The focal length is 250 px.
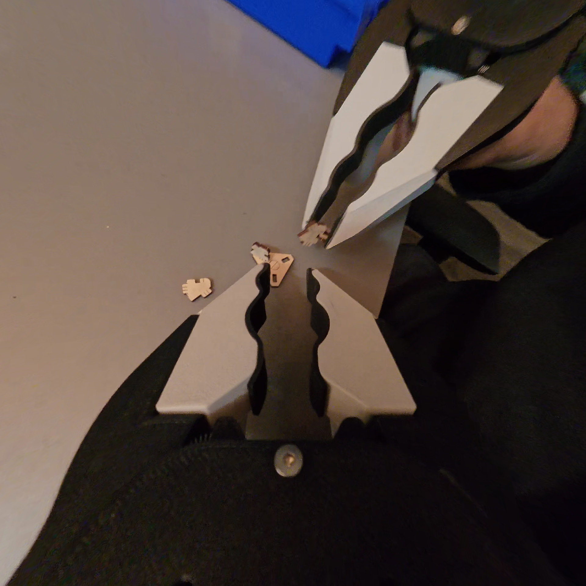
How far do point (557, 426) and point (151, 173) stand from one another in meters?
0.28

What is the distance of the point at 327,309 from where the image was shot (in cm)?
10.0

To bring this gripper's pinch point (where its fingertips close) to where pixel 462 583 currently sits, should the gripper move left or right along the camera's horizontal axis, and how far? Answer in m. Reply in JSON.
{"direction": "right", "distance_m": 0.025}

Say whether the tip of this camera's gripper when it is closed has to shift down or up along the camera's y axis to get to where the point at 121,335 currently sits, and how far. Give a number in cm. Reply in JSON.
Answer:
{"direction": "down", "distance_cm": 3.8}

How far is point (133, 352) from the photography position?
13.3cm

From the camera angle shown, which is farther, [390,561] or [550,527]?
[550,527]

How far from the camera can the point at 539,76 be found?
0.10 metres

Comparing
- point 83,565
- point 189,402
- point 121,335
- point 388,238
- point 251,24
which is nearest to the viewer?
point 83,565

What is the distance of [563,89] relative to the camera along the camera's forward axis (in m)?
0.15

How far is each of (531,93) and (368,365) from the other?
0.13 metres

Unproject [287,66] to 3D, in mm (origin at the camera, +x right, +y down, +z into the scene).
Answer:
(-6, -247, 269)

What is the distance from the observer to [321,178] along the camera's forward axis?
140 millimetres

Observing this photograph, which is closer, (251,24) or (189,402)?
(189,402)

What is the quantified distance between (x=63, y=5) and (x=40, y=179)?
0.593 feet

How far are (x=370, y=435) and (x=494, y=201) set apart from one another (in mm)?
250

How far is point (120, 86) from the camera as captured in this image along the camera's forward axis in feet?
0.63

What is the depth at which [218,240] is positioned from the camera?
0.17m

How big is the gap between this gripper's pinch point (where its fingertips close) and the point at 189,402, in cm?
10.2

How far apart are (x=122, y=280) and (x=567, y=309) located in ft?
0.87

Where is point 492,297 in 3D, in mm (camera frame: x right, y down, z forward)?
(148, 3, 182)

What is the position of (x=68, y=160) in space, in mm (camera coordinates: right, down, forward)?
(-146, -86, 160)

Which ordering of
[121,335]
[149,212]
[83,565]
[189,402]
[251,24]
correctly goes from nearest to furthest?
1. [83,565]
2. [189,402]
3. [121,335]
4. [149,212]
5. [251,24]

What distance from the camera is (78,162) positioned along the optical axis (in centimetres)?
16.1

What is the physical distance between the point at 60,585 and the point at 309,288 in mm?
113

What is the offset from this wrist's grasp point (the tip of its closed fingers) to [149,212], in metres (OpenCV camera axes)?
(-0.096, -0.039, 0.011)

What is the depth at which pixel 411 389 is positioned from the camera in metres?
0.07

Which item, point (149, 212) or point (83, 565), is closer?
point (83, 565)
